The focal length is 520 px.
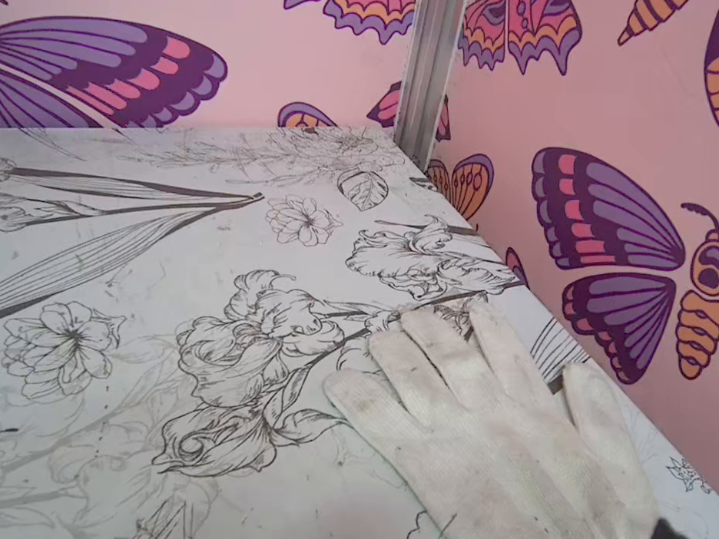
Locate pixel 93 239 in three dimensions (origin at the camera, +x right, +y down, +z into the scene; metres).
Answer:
(-0.168, -0.017, 0.343)

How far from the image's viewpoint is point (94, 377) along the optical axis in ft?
0.863

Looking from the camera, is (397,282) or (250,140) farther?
(250,140)

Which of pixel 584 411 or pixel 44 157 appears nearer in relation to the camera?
pixel 584 411

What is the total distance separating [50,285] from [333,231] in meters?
0.182

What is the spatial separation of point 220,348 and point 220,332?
11 millimetres

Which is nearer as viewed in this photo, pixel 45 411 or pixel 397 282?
pixel 45 411

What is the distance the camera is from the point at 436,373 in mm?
293

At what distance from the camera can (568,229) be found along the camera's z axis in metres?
0.400

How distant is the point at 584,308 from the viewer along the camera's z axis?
1.287 feet

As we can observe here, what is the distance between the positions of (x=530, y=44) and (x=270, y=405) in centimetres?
33.6

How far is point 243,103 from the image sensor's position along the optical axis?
496 mm

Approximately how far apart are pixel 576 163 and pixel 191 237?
0.933ft

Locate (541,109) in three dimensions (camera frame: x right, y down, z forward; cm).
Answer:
(14.8, -12.1, 41.1)

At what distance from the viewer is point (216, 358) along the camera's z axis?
283 millimetres

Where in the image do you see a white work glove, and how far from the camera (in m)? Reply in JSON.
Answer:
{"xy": [500, 454], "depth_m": 0.256}

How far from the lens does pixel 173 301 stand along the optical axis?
0.311 metres

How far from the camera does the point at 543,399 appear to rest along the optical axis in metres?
0.287
